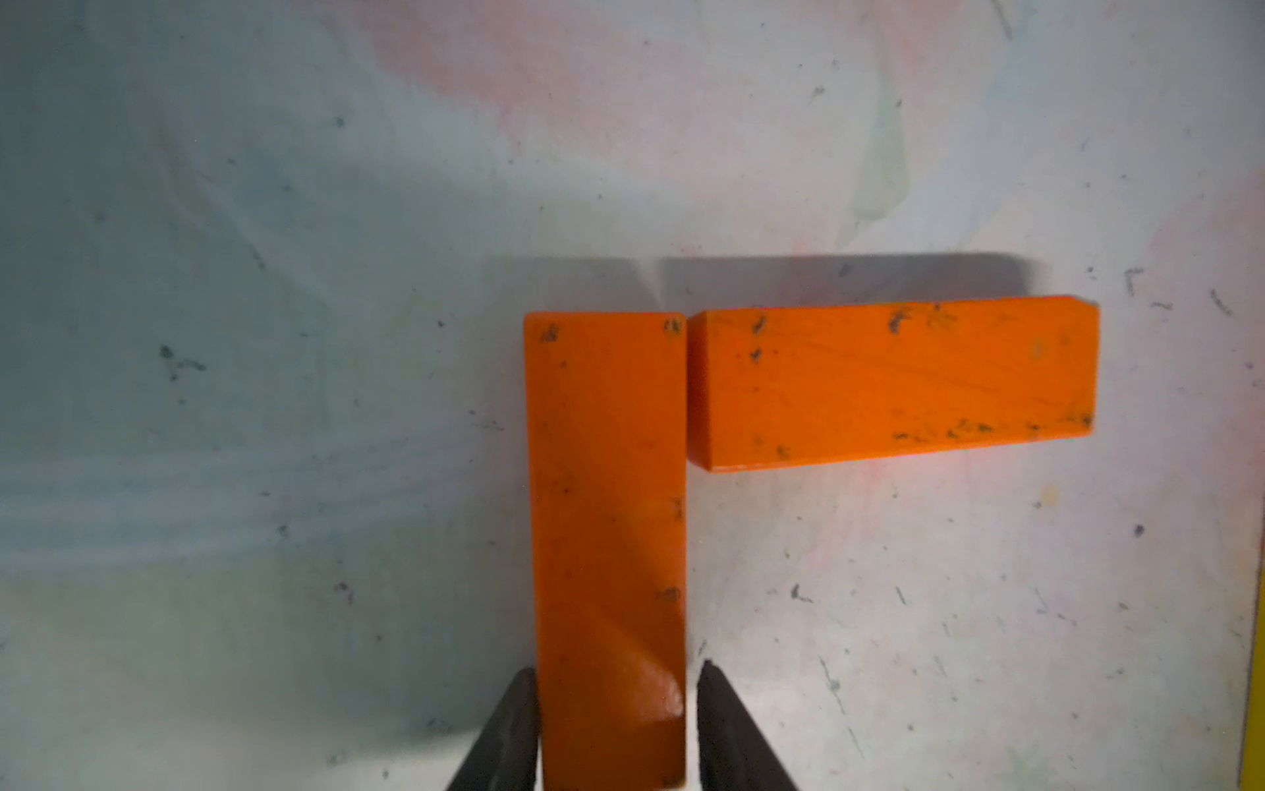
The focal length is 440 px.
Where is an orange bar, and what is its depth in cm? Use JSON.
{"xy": [630, 586], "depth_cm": 8.0}
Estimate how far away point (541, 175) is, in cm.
8.4
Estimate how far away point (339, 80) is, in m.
0.077
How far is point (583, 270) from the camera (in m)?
0.087
